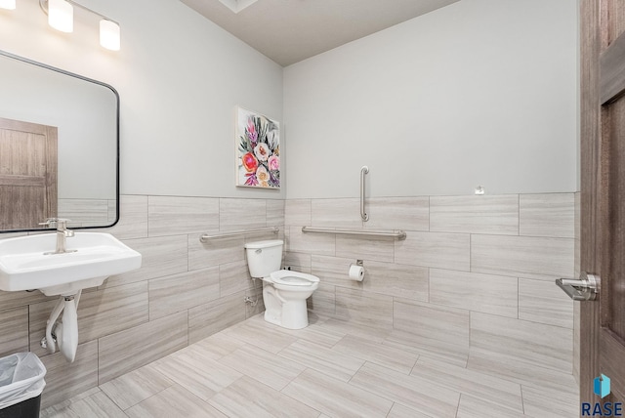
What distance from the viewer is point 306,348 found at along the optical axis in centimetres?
213

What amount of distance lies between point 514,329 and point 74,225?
2806mm

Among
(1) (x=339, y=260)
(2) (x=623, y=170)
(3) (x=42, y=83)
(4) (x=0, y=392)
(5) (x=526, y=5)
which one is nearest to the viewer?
(2) (x=623, y=170)

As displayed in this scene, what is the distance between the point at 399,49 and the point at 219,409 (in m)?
2.81

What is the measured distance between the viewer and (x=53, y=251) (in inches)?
57.9

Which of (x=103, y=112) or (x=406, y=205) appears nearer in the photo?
(x=103, y=112)

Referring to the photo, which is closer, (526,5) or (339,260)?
(526,5)

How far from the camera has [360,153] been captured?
8.27 feet

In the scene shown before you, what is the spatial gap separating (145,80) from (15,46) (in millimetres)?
610

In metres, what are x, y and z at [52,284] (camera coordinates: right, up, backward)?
(-1.07, -0.31, -1.16)

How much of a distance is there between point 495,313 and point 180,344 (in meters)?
2.27

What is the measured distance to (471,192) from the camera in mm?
2031

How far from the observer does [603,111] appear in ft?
1.96

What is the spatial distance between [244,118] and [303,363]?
80.7 inches

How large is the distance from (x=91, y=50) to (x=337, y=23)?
1.75 meters

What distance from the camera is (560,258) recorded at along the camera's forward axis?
69.4 inches

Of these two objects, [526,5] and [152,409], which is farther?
[526,5]

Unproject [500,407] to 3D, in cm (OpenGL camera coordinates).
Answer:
(102, -107, -152)

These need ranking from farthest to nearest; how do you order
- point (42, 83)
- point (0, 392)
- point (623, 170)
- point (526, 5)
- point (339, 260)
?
point (339, 260)
point (526, 5)
point (42, 83)
point (0, 392)
point (623, 170)

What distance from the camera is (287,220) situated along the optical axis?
3006mm

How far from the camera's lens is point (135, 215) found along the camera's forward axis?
1.83m

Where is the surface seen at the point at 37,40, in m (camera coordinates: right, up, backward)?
(-1.44, 0.88, -1.47)

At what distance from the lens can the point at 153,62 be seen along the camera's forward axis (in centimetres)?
194
